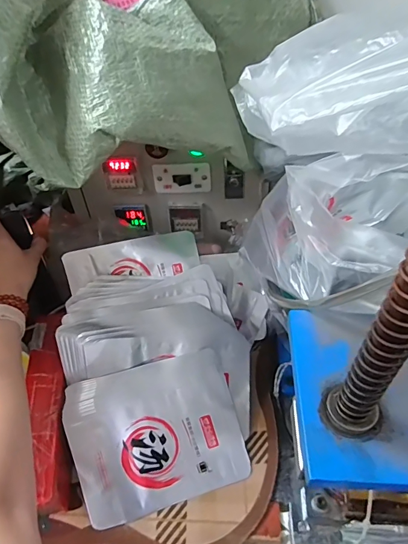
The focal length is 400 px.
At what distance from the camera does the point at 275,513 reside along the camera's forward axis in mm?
410

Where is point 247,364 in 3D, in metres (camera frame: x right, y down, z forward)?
(0.052, 0.111, 0.473)

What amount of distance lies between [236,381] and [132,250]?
0.214 meters

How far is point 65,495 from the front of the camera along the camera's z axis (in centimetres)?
40.6

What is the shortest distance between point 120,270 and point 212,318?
0.140 meters

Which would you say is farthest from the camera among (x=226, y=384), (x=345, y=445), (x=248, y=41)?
(x=226, y=384)

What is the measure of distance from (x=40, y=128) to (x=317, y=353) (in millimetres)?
279

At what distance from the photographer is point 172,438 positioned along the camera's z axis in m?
0.433

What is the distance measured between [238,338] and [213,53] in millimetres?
299

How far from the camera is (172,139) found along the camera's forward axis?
0.327 meters

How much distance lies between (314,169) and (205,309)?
8.97 inches

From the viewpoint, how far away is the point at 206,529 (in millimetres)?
402

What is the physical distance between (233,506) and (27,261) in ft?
1.199

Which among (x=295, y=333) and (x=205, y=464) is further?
(x=205, y=464)

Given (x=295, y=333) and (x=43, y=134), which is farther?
(x=43, y=134)

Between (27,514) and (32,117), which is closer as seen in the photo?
(27,514)

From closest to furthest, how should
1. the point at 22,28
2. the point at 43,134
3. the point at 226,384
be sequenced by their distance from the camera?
1. the point at 22,28
2. the point at 43,134
3. the point at 226,384

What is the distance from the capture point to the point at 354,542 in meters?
0.389

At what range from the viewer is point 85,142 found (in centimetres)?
29.8

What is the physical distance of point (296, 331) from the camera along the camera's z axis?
293 millimetres

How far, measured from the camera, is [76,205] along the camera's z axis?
57.8 cm

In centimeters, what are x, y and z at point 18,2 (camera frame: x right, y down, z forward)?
(-13.1, -19.0, 28.2)

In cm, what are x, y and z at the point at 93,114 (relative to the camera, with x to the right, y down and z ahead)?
(-8.1, -11.5, 29.3)
